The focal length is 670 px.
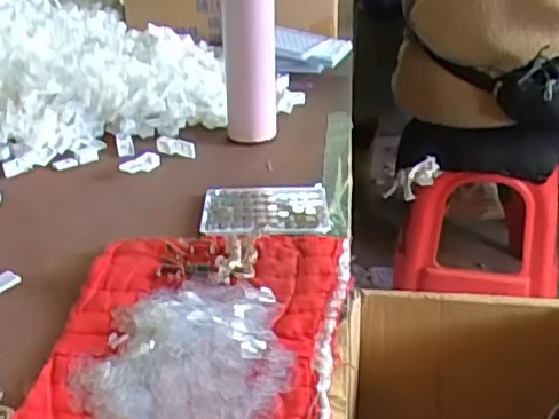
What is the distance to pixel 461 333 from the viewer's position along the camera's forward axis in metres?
0.954

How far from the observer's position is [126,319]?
1.767 ft

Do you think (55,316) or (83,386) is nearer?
(83,386)

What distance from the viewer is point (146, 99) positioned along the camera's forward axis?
0.958 meters

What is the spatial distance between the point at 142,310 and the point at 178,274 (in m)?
0.063

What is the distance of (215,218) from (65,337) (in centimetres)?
22.1

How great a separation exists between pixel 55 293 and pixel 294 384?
24.3 cm

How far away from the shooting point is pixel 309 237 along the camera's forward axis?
65.9cm

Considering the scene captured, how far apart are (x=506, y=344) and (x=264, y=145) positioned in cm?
44.0

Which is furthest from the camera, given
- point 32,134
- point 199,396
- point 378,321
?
point 378,321

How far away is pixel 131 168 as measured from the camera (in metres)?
0.803

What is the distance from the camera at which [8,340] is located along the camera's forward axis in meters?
0.544

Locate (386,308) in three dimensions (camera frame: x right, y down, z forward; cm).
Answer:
(15.0, 13.9, 94.7)

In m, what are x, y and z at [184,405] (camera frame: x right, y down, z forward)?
(-0.065, 0.134, 0.458)

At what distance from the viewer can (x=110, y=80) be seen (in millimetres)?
954

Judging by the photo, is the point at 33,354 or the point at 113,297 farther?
the point at 113,297

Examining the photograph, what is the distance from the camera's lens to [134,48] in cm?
106.4

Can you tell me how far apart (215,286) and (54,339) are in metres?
0.138

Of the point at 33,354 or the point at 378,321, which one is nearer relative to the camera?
the point at 33,354

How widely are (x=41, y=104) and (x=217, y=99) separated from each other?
24.7 cm

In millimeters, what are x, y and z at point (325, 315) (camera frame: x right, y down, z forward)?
(37, 85, 542)

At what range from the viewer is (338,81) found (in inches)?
45.65

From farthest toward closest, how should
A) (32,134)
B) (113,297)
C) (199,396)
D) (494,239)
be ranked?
1. (494,239)
2. (32,134)
3. (113,297)
4. (199,396)
